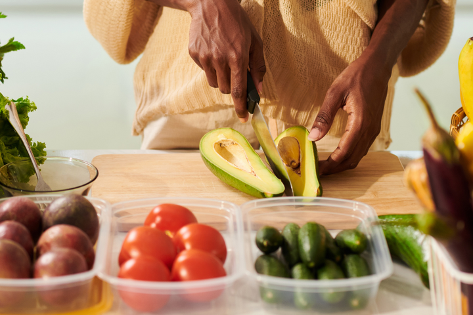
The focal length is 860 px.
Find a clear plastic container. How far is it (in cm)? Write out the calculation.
Location: (316, 287)
Opposite edges: (245, 230), (388, 276)
Span in pixels = sqrt((388 - 245)^2 + (276 - 230)^2) = 150 px
Real span: about 18.1 cm
Depth = focal length * real span / span in pixels = 860 * 18.1 / 150 = 103.8 cm
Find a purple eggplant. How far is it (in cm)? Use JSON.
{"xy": [452, 193], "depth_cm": 89.7}
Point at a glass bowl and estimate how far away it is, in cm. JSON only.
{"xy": [51, 175], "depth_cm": 130.2}
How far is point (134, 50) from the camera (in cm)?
170.6
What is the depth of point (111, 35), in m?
1.62
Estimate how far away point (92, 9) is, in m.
1.60
